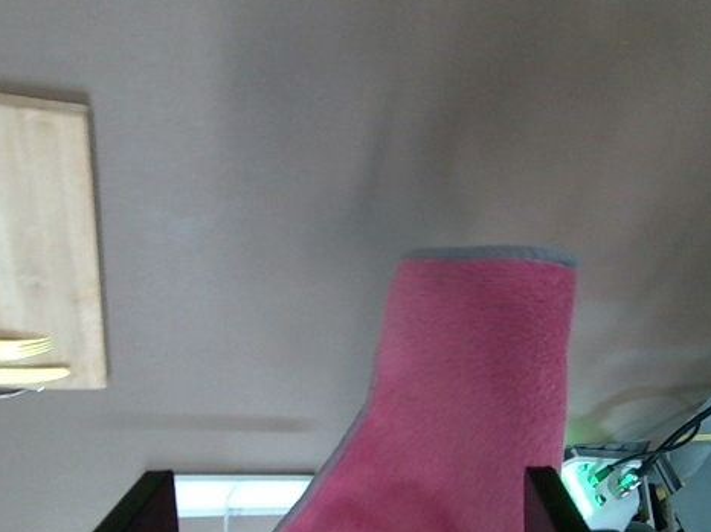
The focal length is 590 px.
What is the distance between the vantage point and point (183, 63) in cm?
42.2

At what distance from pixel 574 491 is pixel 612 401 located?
177 millimetres

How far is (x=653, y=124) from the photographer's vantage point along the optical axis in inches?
19.27

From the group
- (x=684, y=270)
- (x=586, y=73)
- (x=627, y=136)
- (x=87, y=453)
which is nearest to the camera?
(x=586, y=73)

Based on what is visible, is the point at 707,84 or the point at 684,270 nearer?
the point at 707,84

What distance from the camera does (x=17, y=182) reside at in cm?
44.8

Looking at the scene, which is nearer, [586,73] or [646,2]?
[646,2]

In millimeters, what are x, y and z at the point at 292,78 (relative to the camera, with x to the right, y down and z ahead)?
(-46, -139, 439)

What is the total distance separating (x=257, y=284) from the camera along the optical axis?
57.0 cm

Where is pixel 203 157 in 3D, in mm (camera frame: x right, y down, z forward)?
(-120, -86, 475)

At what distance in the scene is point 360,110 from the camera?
46.2 centimetres

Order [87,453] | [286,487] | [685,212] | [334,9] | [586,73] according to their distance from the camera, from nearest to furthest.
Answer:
[334,9]
[586,73]
[685,212]
[87,453]
[286,487]

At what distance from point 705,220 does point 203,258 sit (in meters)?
0.491

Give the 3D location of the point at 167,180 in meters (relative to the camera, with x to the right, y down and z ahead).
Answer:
(-0.151, -0.069, 0.485)

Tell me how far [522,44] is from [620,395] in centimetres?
53.0

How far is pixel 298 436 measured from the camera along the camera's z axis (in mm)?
750

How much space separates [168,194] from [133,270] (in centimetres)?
9.1

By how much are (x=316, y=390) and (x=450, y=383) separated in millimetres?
460

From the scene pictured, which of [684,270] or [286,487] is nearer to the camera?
[684,270]

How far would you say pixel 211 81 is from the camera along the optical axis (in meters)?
0.433

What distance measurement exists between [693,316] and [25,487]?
83.6 cm

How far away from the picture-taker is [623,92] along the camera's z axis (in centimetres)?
46.7

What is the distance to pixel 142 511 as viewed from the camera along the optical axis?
0.132 metres
